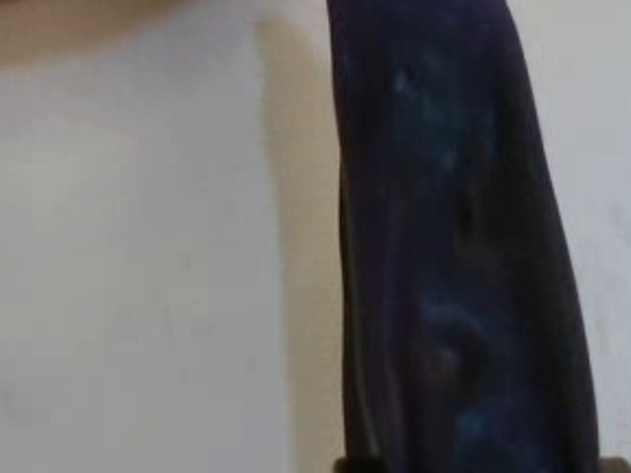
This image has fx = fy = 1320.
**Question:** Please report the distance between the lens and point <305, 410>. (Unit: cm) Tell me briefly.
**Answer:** The z-distance from the camera to point <305, 410> is 31.7 cm.

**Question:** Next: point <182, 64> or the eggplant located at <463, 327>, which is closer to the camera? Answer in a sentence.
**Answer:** Of point <182, 64> and the eggplant located at <463, 327>, nearest the camera position is the eggplant located at <463, 327>.

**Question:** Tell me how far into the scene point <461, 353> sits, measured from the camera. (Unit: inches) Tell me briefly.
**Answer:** The depth of point <461, 353> is 6.8 in.

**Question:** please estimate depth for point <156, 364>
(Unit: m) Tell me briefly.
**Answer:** The camera is separated from point <156, 364> by 0.324 m.

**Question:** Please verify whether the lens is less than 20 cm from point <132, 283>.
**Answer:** no

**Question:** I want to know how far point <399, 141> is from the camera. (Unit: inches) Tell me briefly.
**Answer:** The depth of point <399, 141> is 7.3 in.

